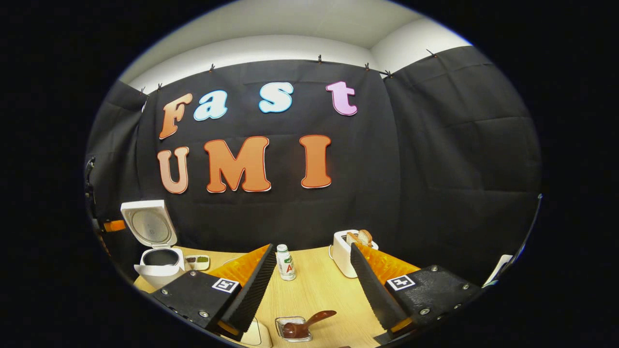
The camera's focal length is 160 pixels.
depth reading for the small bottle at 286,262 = 47.4cm.
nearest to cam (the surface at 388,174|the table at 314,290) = The table at 314,290.
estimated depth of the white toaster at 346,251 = 47.6cm.
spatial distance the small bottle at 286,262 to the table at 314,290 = 16.4cm.
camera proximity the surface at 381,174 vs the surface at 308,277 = The surface at 308,277.
